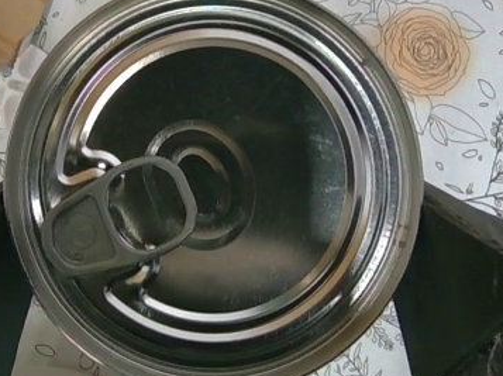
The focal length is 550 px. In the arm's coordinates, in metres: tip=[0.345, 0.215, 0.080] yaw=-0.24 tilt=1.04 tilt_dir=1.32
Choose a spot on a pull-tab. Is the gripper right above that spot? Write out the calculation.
Pull-tab: at (130, 216)
Where the gripper would land: (212, 177)
Gap right in the picture ≈ -0.016 m
Gap up in the picture ≈ -0.009 m
Picture right, in the arm's axes = (cos(yaw), sin(yaw)) = (cos(-0.24), sin(-0.24)) = (0.971, -0.238)
Picture up, in the arm's axes = (-sin(yaw), cos(yaw)) = (0.238, 0.971)
Move = gap right × picture right + gap up × picture up = -0.016 × (0.971, -0.238) + (-0.009) × (0.238, 0.971) = (-0.018, -0.005) m
Target = tip + move = (0.345, 0.215) + (-0.018, -0.005) = (0.327, 0.210) m
Distance to move = √((-0.018)² + (-0.005)²) = 0.019 m
Lined up (within 0.02 m)? 0.019 < 0.02, so yes
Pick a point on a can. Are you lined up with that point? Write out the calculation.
Can: at (224, 271)
Where the gripper would land: (212, 177)
Gap right in the picture ≈ 0.003 m
Gap up in the picture ≈ -0.020 m
Picture right, in the arm's axes = (cos(yaw), sin(yaw)) = (cos(-0.24), sin(-0.24)) = (0.971, -0.238)
Picture up, in the arm's axes = (-sin(yaw), cos(yaw)) = (0.238, 0.971)
Move = gap right × picture right + gap up × picture up = 0.003 × (0.971, -0.238) + (-0.020) × (0.238, 0.971) = (-0.002, -0.020) m
Target = tip + move = (0.345, 0.215) + (-0.002, -0.020) = (0.343, 0.195) m
Distance to move = √((-0.002)² + (-0.020)²) = 0.02010 m
Lined up (within 0.02 m)? 0.02010 ≥ 0.02, so no
